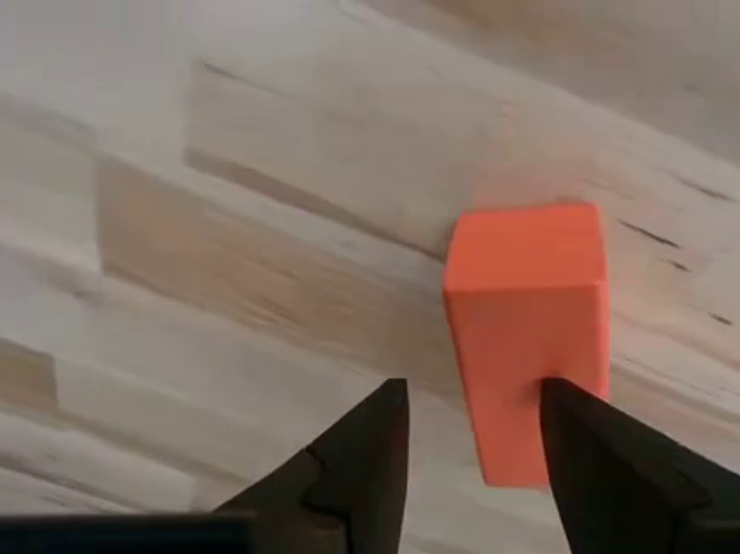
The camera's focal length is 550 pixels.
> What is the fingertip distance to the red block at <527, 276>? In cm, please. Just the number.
2.7
